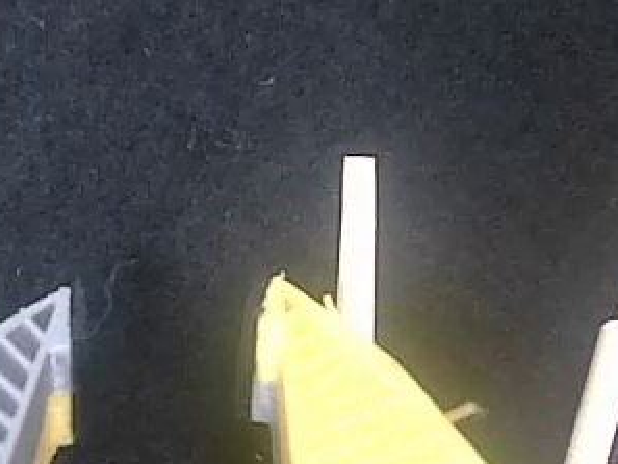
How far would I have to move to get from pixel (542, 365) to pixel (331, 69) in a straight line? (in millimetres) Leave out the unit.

56

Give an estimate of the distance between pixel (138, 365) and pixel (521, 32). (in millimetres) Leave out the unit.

76

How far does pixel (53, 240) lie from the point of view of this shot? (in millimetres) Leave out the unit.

132

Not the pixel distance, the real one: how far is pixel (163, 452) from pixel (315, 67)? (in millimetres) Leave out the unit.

61

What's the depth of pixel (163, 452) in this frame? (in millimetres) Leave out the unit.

140

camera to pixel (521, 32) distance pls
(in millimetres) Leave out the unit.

148

